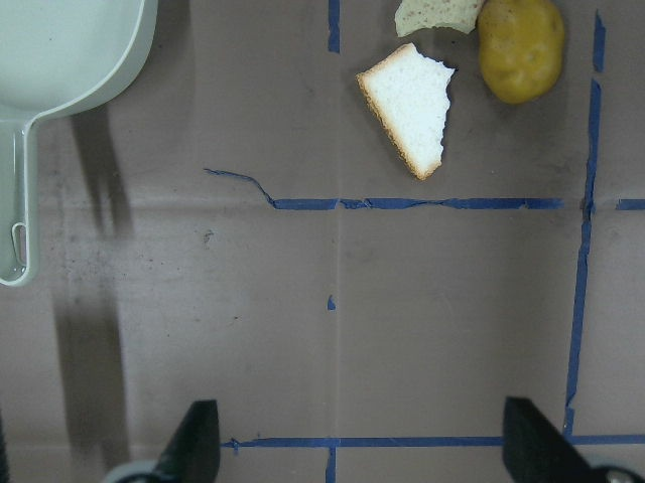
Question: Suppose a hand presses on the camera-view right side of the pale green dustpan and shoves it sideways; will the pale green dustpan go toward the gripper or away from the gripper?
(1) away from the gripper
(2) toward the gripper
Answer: 1

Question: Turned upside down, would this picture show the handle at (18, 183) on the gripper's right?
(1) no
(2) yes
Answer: 2

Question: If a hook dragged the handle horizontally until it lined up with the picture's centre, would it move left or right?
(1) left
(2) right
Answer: 2

